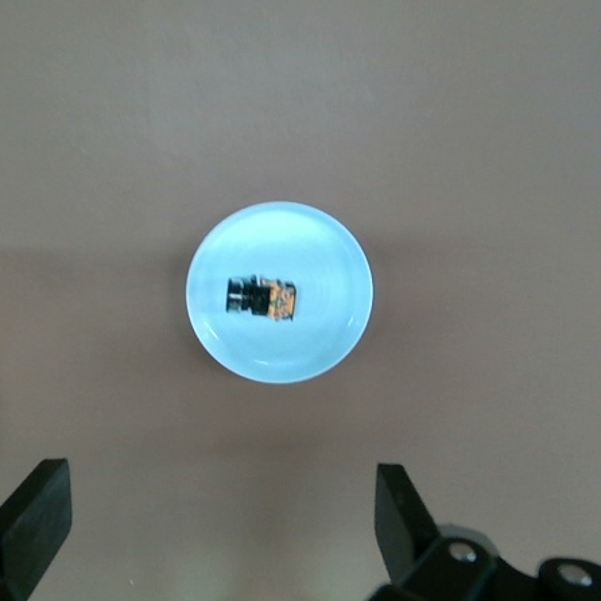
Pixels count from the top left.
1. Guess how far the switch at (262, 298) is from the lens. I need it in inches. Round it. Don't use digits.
twenty inches
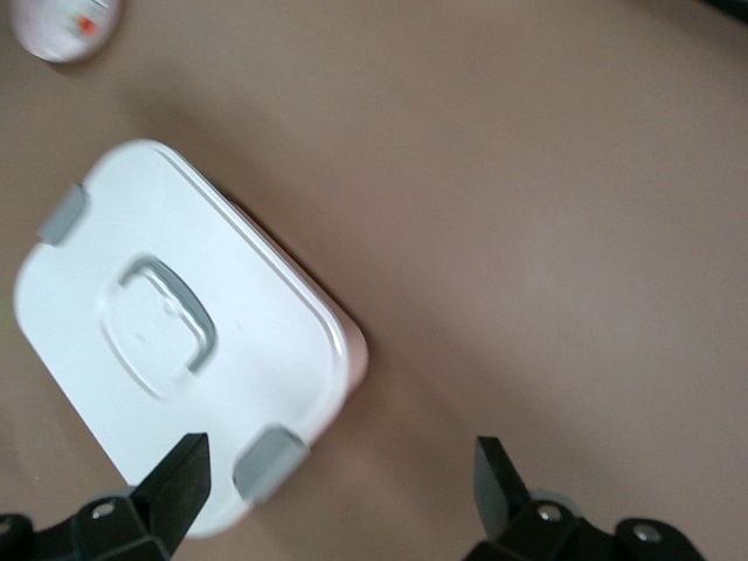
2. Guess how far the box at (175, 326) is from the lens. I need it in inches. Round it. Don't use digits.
fifteen inches
